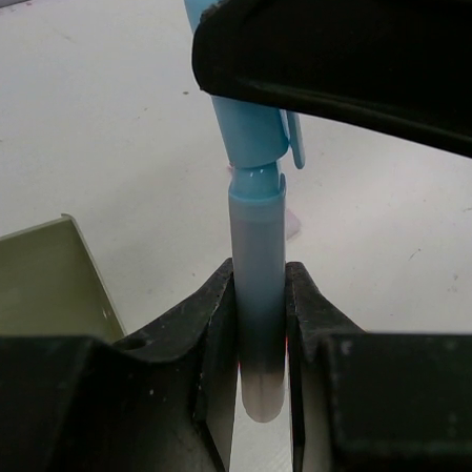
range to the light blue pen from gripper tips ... 68 millimeters.
